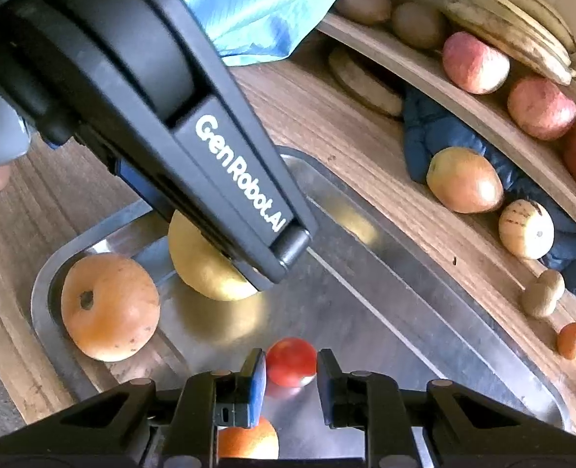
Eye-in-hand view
Question: Looking at this photo, what's the depth of the small red tomato at pixel (290, 367)? Tell me briefly.
Answer: The depth is 15.1 cm.

Question: How far from the lemon at pixel (208, 271) is the orange at pixel (110, 308)? Tell me briefly.
Answer: Around 4.4 cm.

Question: How far is the tray at pixel (410, 306) to the small red tomato at pixel (290, 367)? Tell me briefly.
Answer: Around 9.4 cm, point to point.

Question: Measure how far pixel (383, 278) and pixel (434, 320) are from each other. Tell me briefly.
Answer: 4.1 cm or so.

Question: How far apart are pixel (196, 445) and pixel (277, 82) in real space, point to point? Tell me briefly.
Answer: About 33.3 cm, straight-line.

Question: what is distance of the tray at pixel (410, 306) to the camera
Tell me briefly.
Answer: It's roughly 20.9 cm from the lens.

Question: Could you work out the distance between pixel (369, 264) and pixel (398, 73)? Tell me briefly.
Answer: About 18.4 cm, straight-line.

Question: How far away from the viewer does the lemon at pixel (208, 271) sit? Tell me briefly.
Answer: The depth is 15.0 cm.

